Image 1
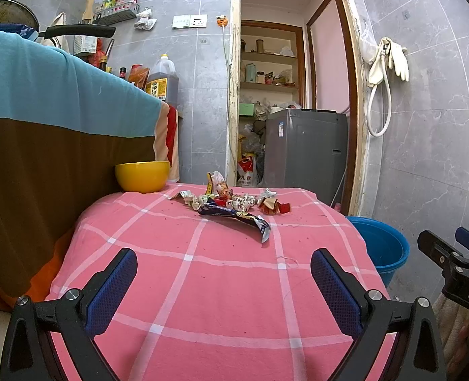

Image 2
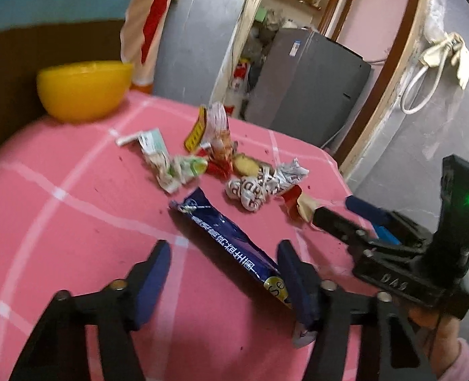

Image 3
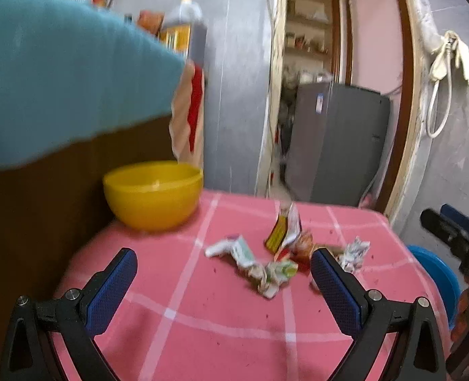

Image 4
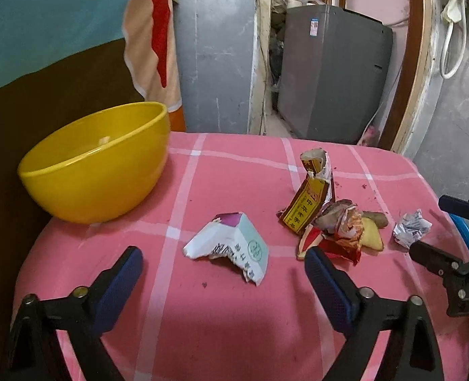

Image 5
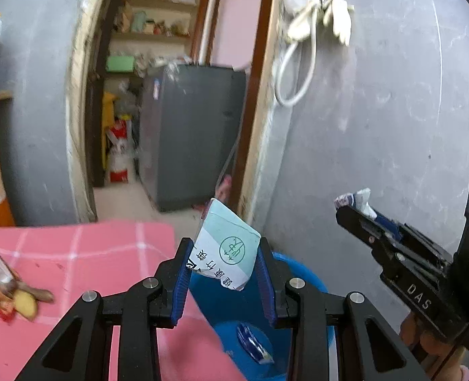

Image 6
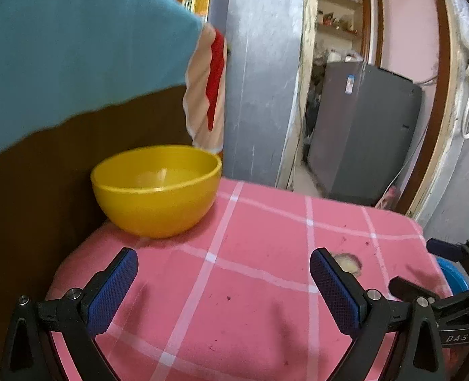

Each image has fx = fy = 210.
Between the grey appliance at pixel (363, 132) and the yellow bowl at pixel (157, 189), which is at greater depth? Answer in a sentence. It would be the grey appliance.
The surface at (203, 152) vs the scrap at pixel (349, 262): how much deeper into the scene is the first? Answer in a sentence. The surface at (203, 152) is farther by 5.6 cm.
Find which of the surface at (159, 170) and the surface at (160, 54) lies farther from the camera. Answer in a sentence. That's the surface at (159, 170).
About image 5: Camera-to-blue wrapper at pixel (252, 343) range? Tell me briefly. 42.2 cm from the camera.
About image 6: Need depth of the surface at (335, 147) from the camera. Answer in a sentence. The surface at (335, 147) sits about 105.7 cm away.
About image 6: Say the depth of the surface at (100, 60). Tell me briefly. Looks like 9.8 cm.
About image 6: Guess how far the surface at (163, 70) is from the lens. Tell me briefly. About 20.3 cm.
